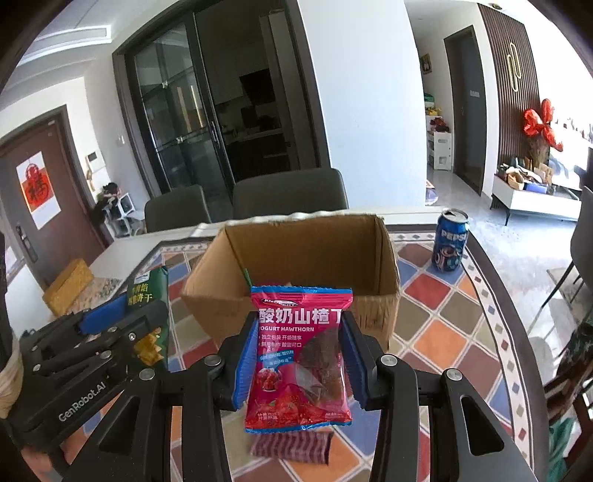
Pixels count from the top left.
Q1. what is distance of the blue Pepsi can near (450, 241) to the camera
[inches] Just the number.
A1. 13.1

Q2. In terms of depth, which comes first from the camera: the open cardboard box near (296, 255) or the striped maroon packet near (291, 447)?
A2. striped maroon packet

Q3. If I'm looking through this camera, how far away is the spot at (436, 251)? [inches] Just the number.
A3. 14.6

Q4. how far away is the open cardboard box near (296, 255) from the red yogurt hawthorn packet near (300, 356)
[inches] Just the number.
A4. 9.7

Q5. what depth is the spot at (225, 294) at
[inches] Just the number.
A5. 12.8

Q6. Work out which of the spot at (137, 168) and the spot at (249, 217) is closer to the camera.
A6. spot at (249, 217)

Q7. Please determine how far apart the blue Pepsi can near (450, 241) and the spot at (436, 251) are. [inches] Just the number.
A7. 1.7

